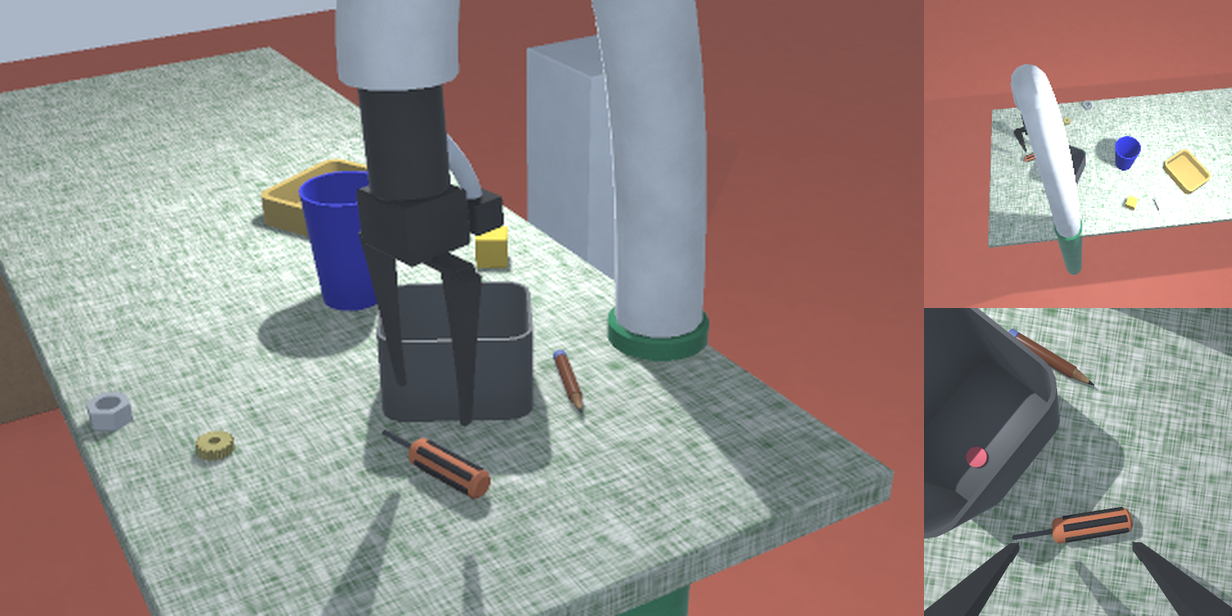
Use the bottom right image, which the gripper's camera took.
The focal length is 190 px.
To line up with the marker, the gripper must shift left.
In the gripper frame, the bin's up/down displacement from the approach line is 101 millimeters up.
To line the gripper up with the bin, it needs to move 118 millimeters to the left.
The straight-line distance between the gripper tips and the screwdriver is 38 millimeters.
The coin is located 121 millimeters from the end effector's fingertips.
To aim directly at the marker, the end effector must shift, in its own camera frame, up.
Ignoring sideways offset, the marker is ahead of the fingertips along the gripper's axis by 50 millimeters.
